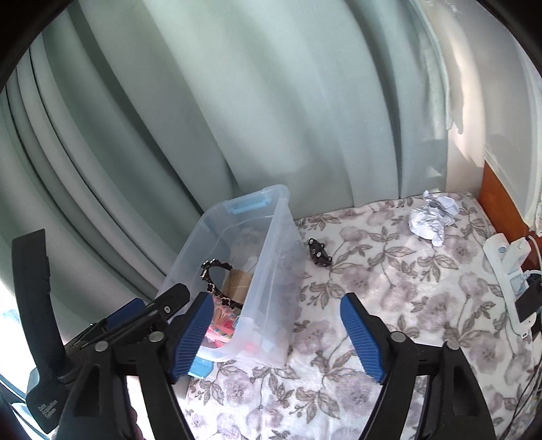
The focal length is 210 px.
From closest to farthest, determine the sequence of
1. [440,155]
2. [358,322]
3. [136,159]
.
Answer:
[358,322], [440,155], [136,159]

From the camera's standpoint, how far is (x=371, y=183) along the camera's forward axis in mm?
378

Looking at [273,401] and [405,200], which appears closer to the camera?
[273,401]

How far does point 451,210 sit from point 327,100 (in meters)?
0.28

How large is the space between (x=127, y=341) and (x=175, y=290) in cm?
5.7

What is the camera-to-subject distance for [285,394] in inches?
10.00

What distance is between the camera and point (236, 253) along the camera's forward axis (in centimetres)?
51.8

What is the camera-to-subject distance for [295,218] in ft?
1.68

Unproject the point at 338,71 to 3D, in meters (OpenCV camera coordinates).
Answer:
(0.094, -0.243, 0.220)

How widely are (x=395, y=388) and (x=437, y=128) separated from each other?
0.42 m

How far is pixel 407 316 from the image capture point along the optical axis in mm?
251

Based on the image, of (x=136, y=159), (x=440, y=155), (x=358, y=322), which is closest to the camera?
(x=358, y=322)

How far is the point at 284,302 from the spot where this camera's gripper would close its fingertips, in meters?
0.19

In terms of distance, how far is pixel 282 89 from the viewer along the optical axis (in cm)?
28.4

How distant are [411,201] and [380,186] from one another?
8.6cm

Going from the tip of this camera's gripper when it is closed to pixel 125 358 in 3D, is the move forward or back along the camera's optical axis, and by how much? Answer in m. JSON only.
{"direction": "back", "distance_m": 0.067}

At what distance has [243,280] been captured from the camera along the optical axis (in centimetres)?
35.5

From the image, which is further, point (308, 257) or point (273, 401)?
point (308, 257)

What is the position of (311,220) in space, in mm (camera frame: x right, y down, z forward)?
(90, -43, 496)

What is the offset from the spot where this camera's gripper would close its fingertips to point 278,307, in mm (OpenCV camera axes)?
(5, 62, 158)

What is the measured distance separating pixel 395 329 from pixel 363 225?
232 millimetres

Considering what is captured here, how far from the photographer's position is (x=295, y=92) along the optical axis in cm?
29.1

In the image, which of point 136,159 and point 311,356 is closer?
point 311,356

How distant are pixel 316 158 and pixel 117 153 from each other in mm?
415

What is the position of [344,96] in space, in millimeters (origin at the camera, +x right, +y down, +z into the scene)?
(106, -216, 250)

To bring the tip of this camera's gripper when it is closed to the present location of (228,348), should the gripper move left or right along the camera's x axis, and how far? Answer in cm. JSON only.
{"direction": "left", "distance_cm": 4.7}

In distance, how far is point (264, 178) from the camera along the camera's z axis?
431mm
